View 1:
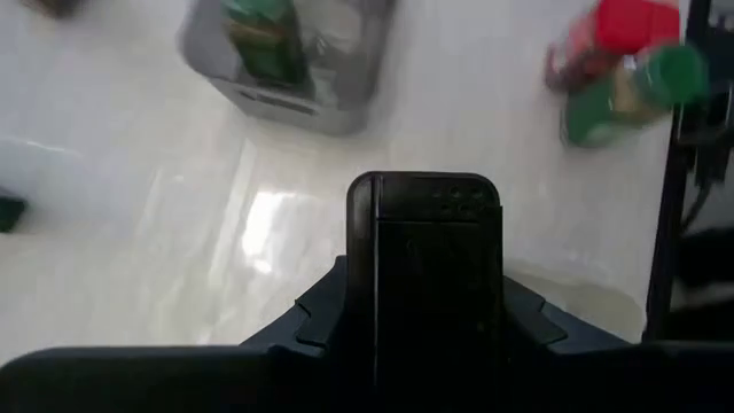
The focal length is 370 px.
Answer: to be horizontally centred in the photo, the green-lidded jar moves left.
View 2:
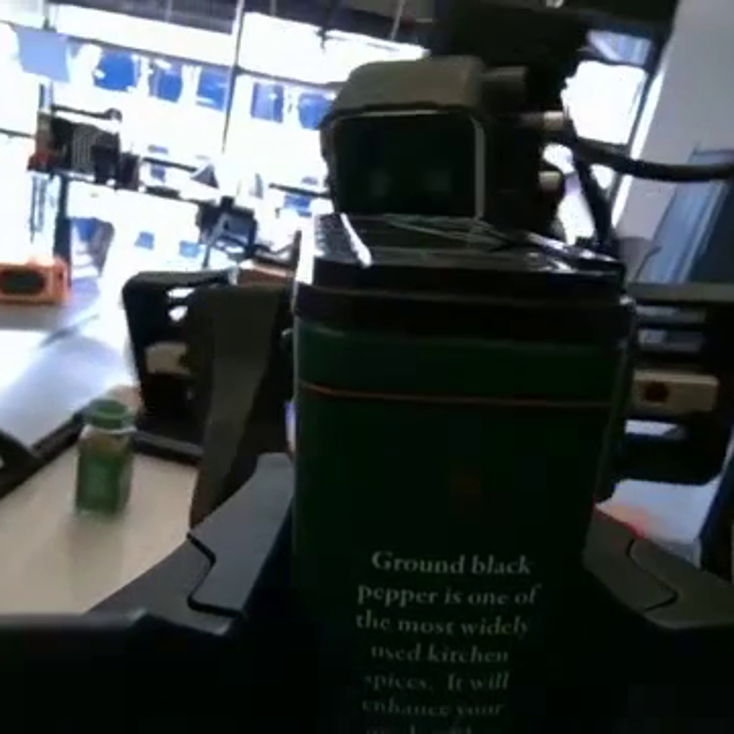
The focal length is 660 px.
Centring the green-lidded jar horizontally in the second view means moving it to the right.
